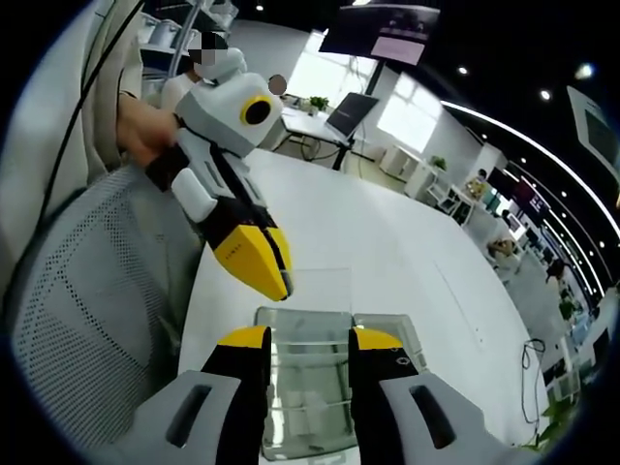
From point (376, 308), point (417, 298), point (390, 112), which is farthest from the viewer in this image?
point (390, 112)

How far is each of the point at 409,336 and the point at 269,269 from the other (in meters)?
0.259

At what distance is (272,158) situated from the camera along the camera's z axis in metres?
0.658

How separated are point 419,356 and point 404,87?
17.819ft

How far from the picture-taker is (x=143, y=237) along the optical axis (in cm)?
18.2

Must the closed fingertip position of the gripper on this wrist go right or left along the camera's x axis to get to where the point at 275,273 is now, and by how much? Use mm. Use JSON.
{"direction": "left", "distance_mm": 24}

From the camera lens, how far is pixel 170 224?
22.2 centimetres

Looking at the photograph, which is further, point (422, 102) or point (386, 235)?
point (422, 102)

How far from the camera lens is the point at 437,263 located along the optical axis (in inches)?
20.37

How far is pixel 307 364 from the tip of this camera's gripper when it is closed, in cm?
12.4

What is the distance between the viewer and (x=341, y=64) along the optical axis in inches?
127.89

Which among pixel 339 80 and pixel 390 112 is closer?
pixel 339 80

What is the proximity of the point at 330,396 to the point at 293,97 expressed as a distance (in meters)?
3.947

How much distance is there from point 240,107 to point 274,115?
3.6 centimetres

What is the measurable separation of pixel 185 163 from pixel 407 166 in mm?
4865

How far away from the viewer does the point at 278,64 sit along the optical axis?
317.2cm

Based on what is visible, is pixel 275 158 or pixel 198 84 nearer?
pixel 198 84

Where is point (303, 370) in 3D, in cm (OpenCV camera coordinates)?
(-0.8, 15.6, 20.3)

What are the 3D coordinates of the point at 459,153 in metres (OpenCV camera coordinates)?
(4.296, -2.412, 4.395)

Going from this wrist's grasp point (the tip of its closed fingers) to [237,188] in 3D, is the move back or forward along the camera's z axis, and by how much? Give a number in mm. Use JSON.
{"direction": "forward", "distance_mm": 25}

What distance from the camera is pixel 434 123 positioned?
401.6 centimetres

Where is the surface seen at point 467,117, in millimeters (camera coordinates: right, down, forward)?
(4195, -3198, 3557)

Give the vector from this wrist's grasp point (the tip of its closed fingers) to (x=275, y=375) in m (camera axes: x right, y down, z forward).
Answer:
(-0.043, 0.092, 0.062)

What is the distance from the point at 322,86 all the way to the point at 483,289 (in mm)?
4619

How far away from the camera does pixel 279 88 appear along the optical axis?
2780 mm

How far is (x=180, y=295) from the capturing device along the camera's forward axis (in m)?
0.242

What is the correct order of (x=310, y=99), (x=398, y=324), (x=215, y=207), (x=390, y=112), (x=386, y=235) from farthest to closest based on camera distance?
(x=390, y=112) > (x=310, y=99) > (x=386, y=235) > (x=398, y=324) > (x=215, y=207)
